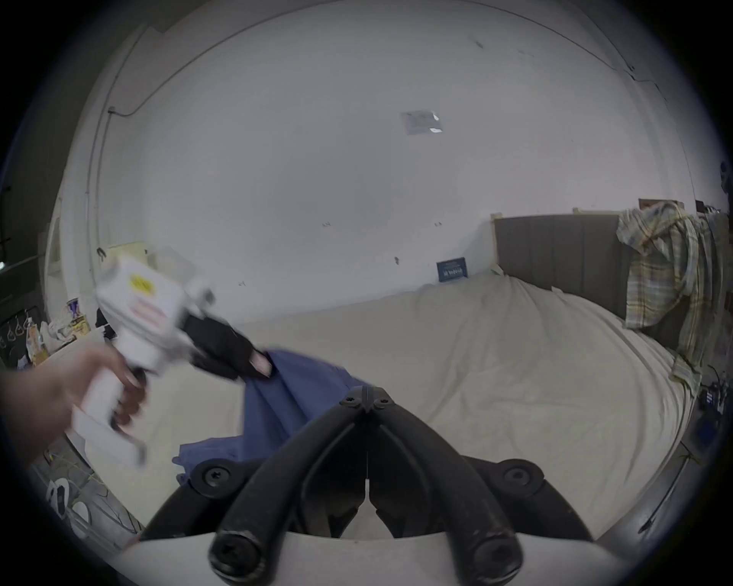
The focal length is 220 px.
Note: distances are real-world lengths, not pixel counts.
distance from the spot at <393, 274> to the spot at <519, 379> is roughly 93 centimetres
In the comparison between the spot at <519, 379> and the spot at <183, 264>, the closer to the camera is the spot at <519, 379>.
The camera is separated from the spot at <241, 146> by 104 centimetres.
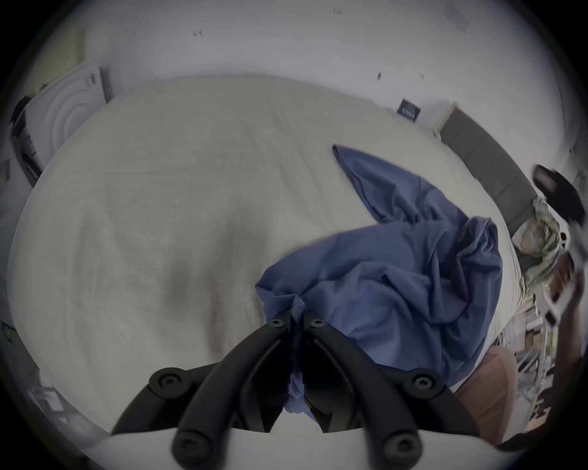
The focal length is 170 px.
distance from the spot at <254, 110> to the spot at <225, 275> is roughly 36 centimetres
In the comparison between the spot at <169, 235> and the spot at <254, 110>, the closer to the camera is the spot at <169, 235>.
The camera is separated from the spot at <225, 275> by 15 centimetres.
